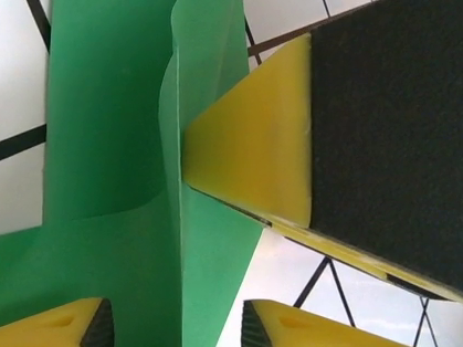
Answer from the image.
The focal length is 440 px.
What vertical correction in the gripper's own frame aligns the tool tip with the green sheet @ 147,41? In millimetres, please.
Up 44 mm.

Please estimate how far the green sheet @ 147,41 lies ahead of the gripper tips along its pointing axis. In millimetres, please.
~70 mm.

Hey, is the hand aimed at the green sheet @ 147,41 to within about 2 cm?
No.

